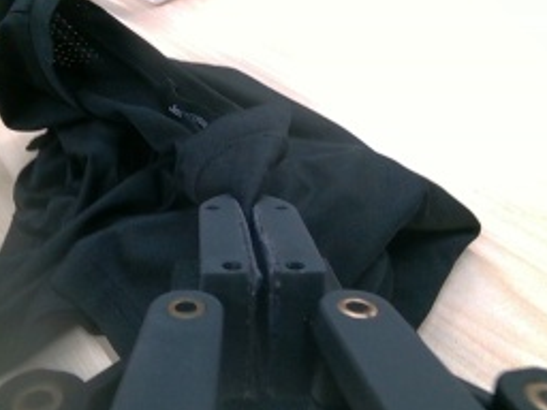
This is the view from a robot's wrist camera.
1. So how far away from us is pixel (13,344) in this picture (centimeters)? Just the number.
18.9
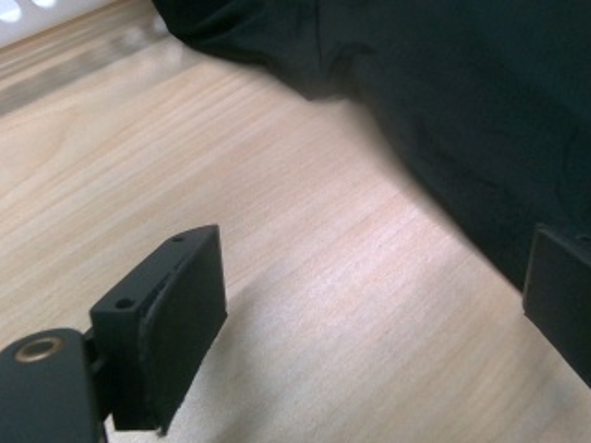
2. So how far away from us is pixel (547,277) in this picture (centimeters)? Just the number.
8.0
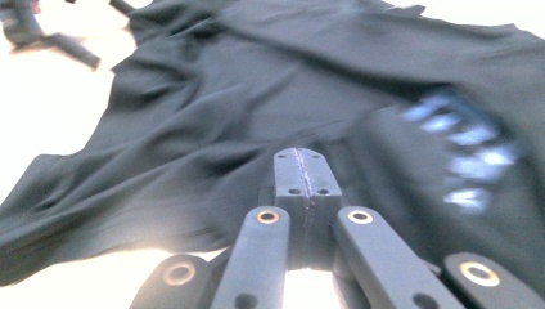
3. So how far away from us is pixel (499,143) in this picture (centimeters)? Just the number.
17.3
